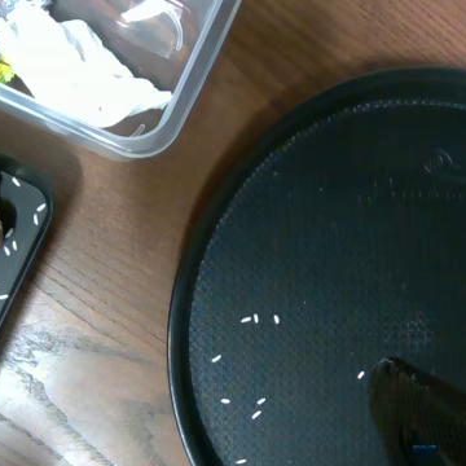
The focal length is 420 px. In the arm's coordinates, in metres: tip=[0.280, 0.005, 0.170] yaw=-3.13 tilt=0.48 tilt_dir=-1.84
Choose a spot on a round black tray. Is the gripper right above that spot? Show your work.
Round black tray: at (387, 240)
Where the gripper would land: (132, 286)
Gap right in the picture ≈ 0.176 m
Gap up in the picture ≈ 0.033 m
Picture right, in the arm's axes = (cos(yaw), sin(yaw)) = (cos(-3.13), sin(-3.13)) = (-1.000, -0.012)
Picture up, in the arm's axes = (-sin(yaw), cos(yaw)) = (0.012, -1.000)
Move = gap right × picture right + gap up × picture up = 0.176 × (-1.000, -0.012) + 0.033 × (0.012, -1.000) = (-0.176, -0.035) m
Target = tip + move = (0.280, 0.005) + (-0.176, -0.035) = (0.104, -0.030) m
Distance to move = √((-0.176)² + (-0.035)²) = 0.179 m
Lined up (within 0.02 m)? 0.179 ≥ 0.02, so no
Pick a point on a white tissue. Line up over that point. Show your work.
White tissue: at (83, 84)
Where the gripper would land: (132, 286)
Gap right in the picture ≈ -0.032 m
Gap up in the picture ≈ 0.121 m
Picture right, in the arm's axes = (cos(yaw), sin(yaw)) = (cos(-3.13), sin(-3.13)) = (-1.000, -0.012)
Picture up, in the arm's axes = (-sin(yaw), cos(yaw)) = (0.012, -1.000)
Move = gap right × picture right + gap up × picture up = -0.032 × (-1.000, -0.012) + 0.121 × (0.012, -1.000) = (0.033, -0.121) m
Target = tip + move = (0.280, 0.005) + (0.033, -0.121) = (0.313, -0.116) m
Distance to move = √(0.033² + (-0.121)²) = 0.125 m
Lined up before moving (within 0.02 m)? 0.125 ≥ 0.02, so no
